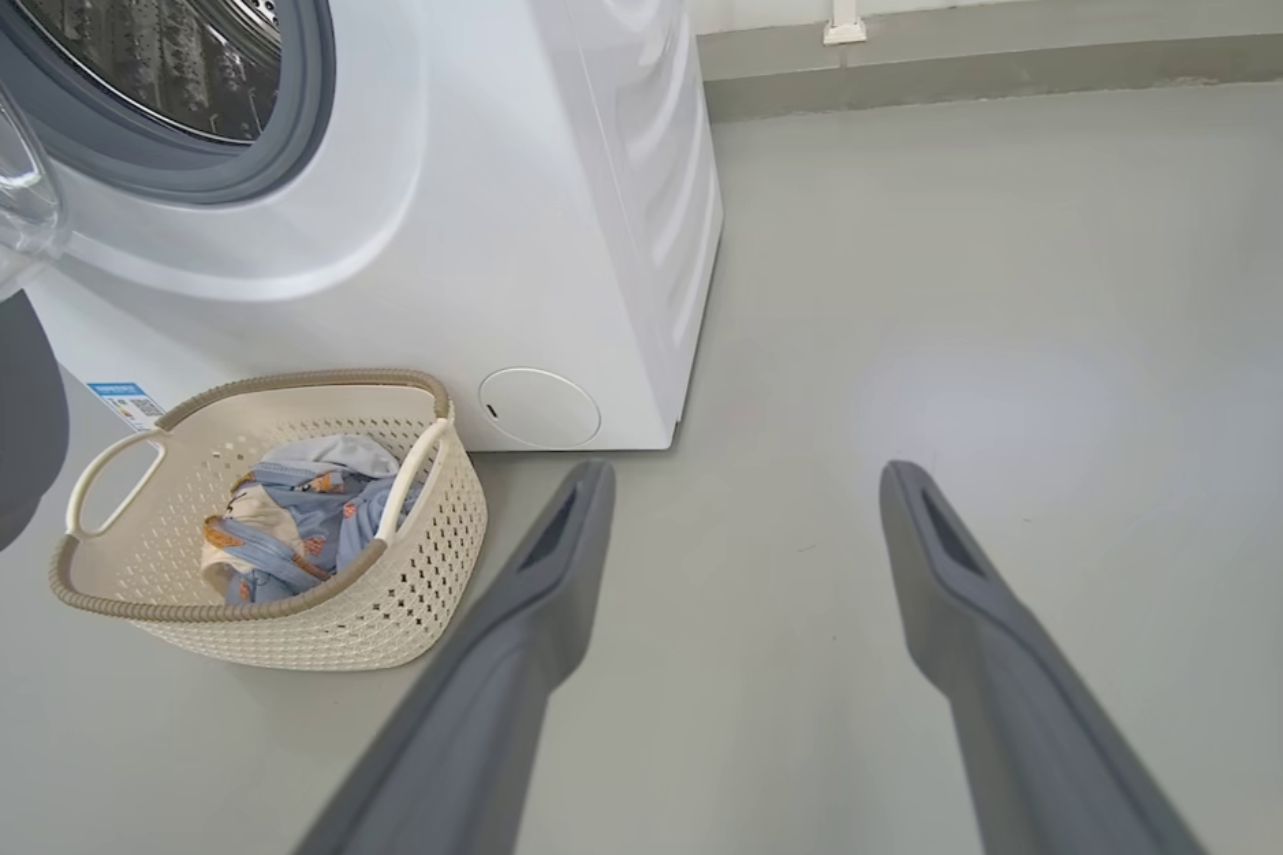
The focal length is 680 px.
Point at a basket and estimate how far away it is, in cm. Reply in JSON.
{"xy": [364, 623], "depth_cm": 44.4}
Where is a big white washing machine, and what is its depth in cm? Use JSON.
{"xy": [351, 77], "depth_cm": 40.6}
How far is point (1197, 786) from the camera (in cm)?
37.5
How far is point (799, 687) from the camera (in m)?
0.451
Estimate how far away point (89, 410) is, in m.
0.802
